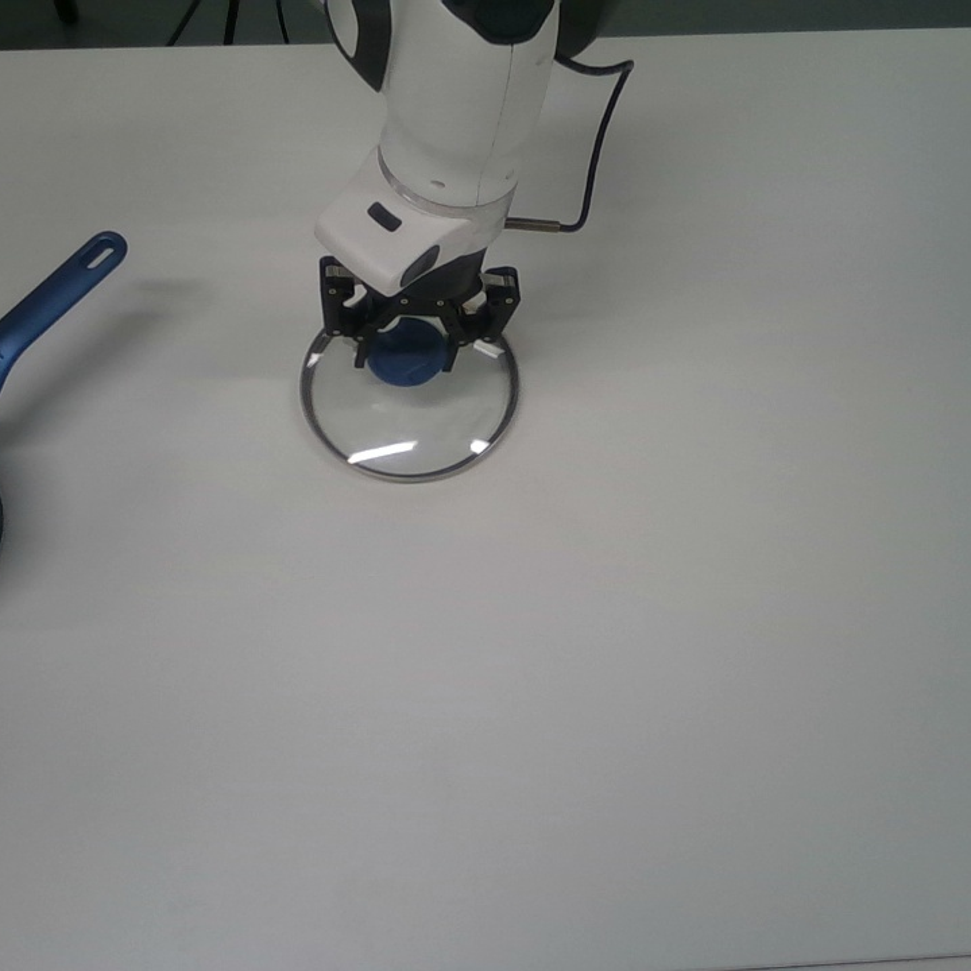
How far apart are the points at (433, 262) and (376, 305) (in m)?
0.13
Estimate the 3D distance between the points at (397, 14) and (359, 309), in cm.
26.1
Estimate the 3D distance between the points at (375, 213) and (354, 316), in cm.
16.3
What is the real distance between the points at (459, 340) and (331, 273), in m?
0.11
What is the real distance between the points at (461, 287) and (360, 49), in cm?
17.3
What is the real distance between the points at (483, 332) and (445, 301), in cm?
5.7
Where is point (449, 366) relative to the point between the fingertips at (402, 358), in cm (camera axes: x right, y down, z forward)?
3.6, 0.7, -0.6
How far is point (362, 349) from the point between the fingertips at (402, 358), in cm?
4.4
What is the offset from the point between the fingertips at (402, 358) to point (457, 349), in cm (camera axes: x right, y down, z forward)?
4.3, -0.4, -1.7
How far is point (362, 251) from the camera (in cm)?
70.4
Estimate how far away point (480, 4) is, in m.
0.60
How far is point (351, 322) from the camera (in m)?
0.86
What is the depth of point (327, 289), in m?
0.82
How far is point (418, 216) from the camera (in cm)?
70.9
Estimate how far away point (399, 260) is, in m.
0.70
